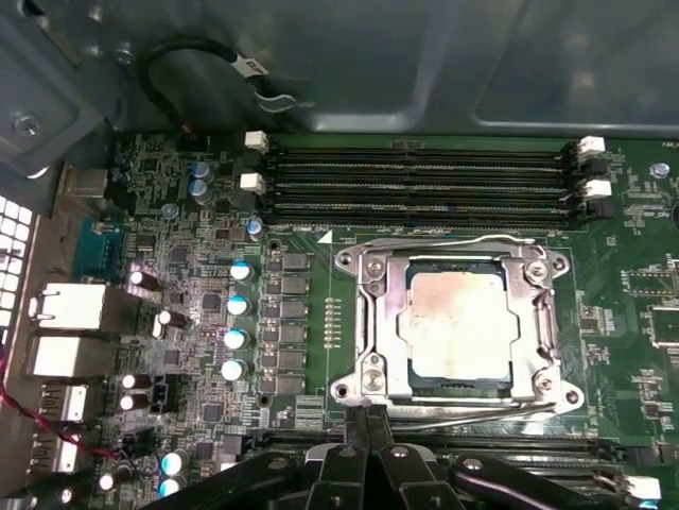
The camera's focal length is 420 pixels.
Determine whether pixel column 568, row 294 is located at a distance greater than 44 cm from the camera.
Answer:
No
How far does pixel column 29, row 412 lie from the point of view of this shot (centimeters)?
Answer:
Pixel column 29, row 412 sits about 15.2 cm away.
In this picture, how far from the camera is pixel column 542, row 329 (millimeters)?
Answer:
That's 174 mm.
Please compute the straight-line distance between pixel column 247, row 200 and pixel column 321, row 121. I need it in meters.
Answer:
Looks like 0.055 m.
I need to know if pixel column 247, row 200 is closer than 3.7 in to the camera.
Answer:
No
